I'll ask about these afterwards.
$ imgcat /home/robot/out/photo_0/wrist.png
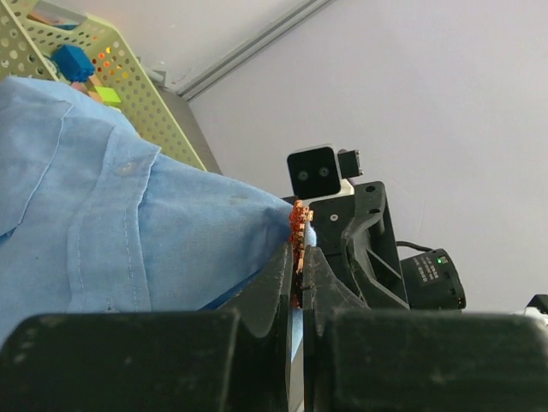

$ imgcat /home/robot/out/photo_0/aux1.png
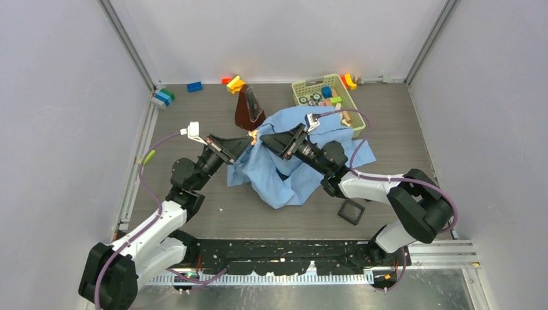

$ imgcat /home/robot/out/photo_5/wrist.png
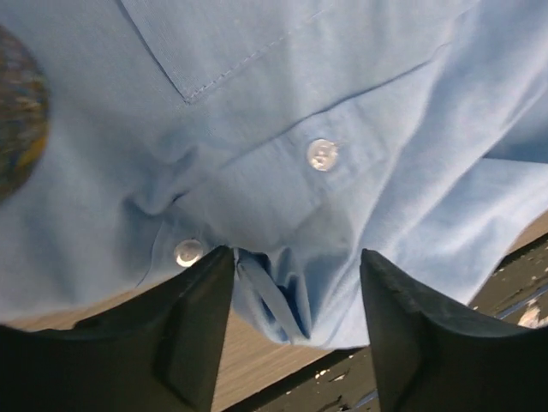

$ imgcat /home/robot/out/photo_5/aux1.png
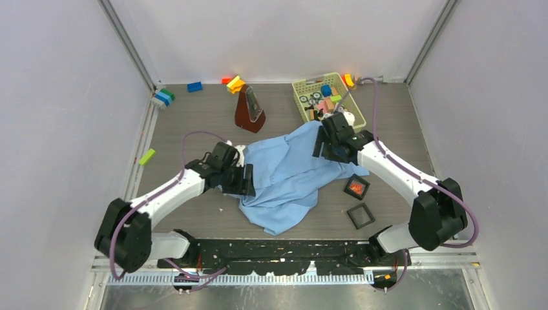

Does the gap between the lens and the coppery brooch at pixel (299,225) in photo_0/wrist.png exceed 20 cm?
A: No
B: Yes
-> A: No
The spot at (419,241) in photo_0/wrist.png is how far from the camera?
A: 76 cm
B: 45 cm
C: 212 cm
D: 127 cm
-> A: 76 cm
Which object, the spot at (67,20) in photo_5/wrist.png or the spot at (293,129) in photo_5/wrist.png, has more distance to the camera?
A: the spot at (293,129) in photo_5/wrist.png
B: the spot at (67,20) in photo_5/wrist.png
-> A: the spot at (293,129) in photo_5/wrist.png
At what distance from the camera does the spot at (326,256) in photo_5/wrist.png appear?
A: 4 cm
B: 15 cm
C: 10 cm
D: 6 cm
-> B: 15 cm
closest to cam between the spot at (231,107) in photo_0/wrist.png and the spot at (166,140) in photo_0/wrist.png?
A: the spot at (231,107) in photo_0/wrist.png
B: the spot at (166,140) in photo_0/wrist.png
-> B: the spot at (166,140) in photo_0/wrist.png
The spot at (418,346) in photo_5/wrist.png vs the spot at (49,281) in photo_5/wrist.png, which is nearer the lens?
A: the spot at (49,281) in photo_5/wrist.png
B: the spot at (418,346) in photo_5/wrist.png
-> B: the spot at (418,346) in photo_5/wrist.png
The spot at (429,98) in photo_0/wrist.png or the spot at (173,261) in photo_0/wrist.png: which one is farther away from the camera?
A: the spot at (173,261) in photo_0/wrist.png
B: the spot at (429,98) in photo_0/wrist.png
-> B: the spot at (429,98) in photo_0/wrist.png
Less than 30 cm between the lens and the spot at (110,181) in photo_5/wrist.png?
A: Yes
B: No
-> A: Yes
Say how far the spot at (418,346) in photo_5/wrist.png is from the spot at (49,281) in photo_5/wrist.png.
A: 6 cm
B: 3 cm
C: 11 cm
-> C: 11 cm
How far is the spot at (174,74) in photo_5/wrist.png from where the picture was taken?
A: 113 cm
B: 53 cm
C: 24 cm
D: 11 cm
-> D: 11 cm
